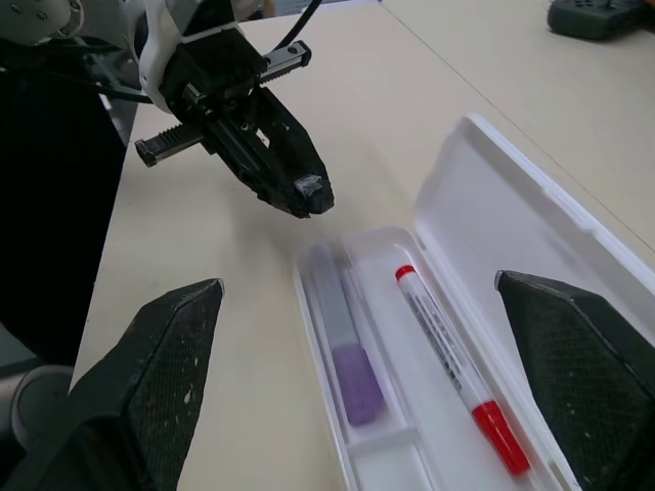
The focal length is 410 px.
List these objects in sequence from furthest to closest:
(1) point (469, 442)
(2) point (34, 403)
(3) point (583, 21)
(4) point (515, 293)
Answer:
1. (3) point (583, 21)
2. (2) point (34, 403)
3. (1) point (469, 442)
4. (4) point (515, 293)

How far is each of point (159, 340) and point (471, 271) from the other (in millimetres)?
206

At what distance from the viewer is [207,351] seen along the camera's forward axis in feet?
0.302

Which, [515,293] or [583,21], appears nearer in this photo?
[515,293]

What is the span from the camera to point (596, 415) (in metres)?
0.066

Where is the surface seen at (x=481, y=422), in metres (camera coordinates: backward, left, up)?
(-0.201, -0.079, -0.089)

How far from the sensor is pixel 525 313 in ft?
0.294

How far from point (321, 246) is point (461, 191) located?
0.352 feet

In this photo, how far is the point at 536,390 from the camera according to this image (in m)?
0.084

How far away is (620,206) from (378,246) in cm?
20.2

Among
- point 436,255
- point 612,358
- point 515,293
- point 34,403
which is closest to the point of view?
point 612,358

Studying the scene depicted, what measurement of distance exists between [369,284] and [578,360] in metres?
0.202

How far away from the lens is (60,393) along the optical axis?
1.185 ft

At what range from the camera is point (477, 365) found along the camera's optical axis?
22.4cm

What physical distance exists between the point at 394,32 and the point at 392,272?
1.558 feet

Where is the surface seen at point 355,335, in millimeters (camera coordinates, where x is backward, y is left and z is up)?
(-243, -19, -54)

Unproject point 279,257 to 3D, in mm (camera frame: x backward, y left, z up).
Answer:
(-299, 33, -9)

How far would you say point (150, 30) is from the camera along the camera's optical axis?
21.5 centimetres

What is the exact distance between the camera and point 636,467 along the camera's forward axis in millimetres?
61

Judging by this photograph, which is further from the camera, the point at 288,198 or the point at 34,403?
the point at 34,403

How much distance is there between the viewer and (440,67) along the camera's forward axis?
20.13 inches

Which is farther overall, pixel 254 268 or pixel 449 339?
pixel 254 268

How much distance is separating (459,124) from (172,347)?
0.723 ft
